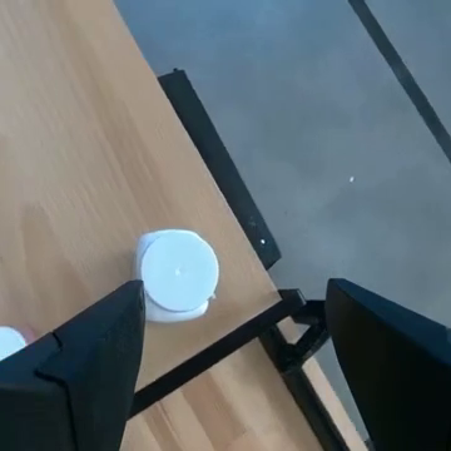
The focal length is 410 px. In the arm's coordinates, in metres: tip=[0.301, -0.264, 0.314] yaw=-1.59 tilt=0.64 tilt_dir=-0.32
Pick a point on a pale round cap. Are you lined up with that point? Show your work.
Pale round cap: at (179, 258)
Going straight down, the gripper lands at: (185, 310)
Offset right in the image ≈ -0.004 m
Offset up in the image ≈ 0.025 m
Image right, in the arm's axes = (cos(yaw), sin(yaw)) = (cos(-1.59), sin(-1.59)) = (-0.019, -1.000)
Image up, in the arm's axes = (-sin(yaw), cos(yaw)) = (1.000, -0.019)
Move = offset right × image right + offset up × image up = -0.004 × (-0.019, -1.000) + 0.025 × (1.000, -0.019) = (0.025, 0.004) m
New position = tip + move = (0.301, -0.264) + (0.025, 0.004) = (0.326, -0.260) m
Distance to move = √(0.025² + 0.004²) = 0.025 m
Lined up (within 0.02 m)? 0.025 ≥ 0.02, so no
